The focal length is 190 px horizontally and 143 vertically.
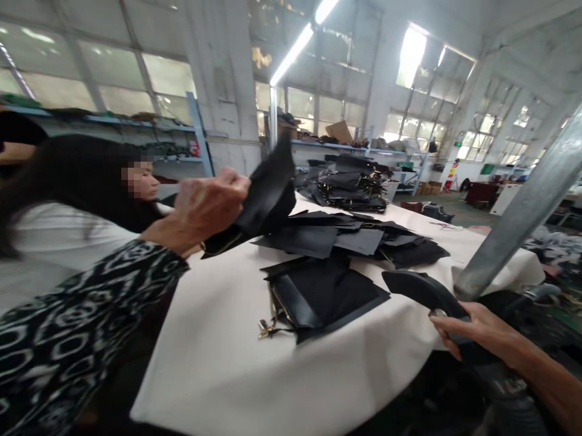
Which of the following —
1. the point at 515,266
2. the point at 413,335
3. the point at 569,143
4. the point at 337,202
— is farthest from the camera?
the point at 337,202

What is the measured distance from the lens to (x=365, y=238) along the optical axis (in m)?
0.553

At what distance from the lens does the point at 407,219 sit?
3.113ft

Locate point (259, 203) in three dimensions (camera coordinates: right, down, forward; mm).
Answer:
(-50, -34, 360)

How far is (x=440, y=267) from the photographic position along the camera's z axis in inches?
18.15

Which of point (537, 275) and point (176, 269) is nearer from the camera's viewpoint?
point (176, 269)

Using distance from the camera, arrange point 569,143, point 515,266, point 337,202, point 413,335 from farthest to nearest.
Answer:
point 337,202, point 515,266, point 413,335, point 569,143

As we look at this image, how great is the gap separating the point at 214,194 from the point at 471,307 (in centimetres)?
39.0

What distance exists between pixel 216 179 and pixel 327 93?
12.927 feet

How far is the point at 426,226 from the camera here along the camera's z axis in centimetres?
84.7

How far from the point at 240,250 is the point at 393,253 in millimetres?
500

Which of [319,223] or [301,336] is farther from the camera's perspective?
[319,223]

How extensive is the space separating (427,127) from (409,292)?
6402 millimetres

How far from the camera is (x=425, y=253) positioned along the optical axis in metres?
0.526

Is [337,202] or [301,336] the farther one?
[337,202]

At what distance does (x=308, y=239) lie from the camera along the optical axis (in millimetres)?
601

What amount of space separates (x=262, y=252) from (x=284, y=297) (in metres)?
0.258

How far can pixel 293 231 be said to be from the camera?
655mm

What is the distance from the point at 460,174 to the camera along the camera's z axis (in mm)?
4870

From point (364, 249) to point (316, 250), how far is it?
0.144 metres

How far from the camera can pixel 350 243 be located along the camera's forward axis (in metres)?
0.544

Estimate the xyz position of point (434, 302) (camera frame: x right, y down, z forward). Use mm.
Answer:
(212, 170, 233)

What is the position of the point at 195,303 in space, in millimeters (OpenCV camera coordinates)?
(-190, 239, 454)
